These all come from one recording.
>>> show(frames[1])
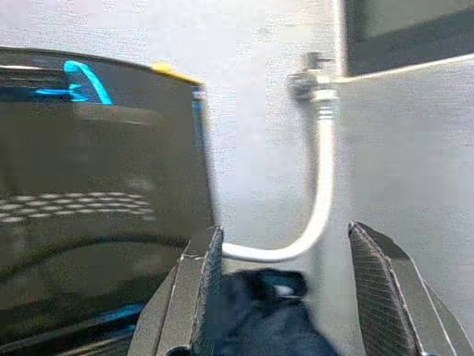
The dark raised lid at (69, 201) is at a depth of 15.4 inches.
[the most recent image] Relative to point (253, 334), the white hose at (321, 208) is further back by 9.1 inches.
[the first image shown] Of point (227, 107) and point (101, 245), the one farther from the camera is point (227, 107).
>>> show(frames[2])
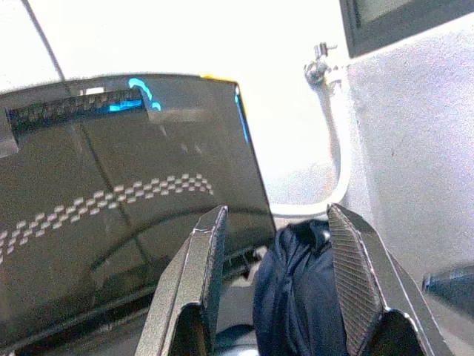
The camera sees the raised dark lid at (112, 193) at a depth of 15.3 inches.
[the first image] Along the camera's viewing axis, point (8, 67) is 13.6 inches out.
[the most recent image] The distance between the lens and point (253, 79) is 24.9 inches.
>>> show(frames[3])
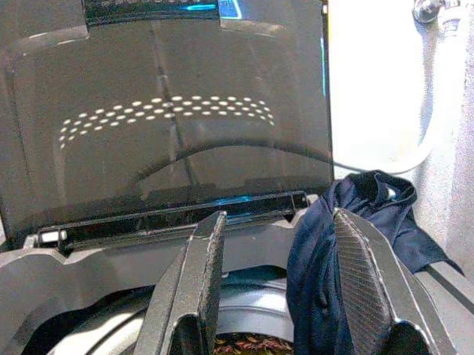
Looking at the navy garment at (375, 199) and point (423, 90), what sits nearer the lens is the navy garment at (375, 199).
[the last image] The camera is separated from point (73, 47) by 14.2 inches.
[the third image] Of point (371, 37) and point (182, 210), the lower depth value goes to point (182, 210).
